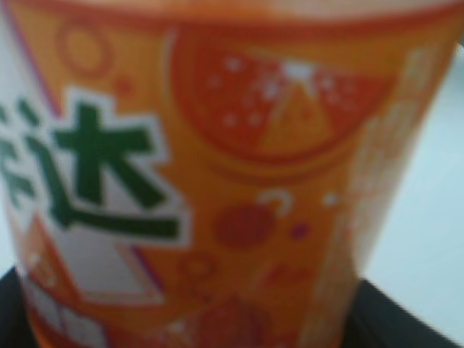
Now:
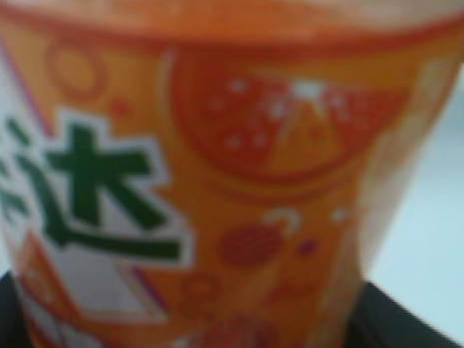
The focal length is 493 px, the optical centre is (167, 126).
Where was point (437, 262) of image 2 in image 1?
[437, 209]
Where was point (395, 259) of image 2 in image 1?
[401, 207]
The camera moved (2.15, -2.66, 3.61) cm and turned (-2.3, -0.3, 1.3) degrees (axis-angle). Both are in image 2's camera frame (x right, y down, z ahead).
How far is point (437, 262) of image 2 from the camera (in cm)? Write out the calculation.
In image 1: (437, 209)
Lens distortion: small
Corrected for the turn = (437, 209) rotated by (2.3, 0.3, -1.3) degrees = (440, 183)
Shift in y = 183 − 262 = -79 px
Pixels from centre = 183 − 126 = 57 px
Depth = (focal length × move down − pixels from centre × move ahead) / shift = (493 × (-2.66) − 57 × 3.61) / (-79) = (-1311.38 − 205.77) / (-79) = -1517.15 / (-79) = 19.2 cm
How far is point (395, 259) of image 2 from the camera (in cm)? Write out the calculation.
In image 1: (401, 207)
Lens distortion: small
Corrected for the turn = (401, 207) rotated by (2.3, 0.3, -1.3) degrees = (404, 182)
Shift in y = 182 − 259 = -77 px
Pixels from centre = 182 − 126 = 56 px
Depth = (focal length × move down − pixels from centre × move ahead) / shift = (493 × (-2.66) − 56 × 3.61) / (-77) = (-1311.38 − 202.16) / (-77) = -1513.54 / (-77) = 19.7 cm
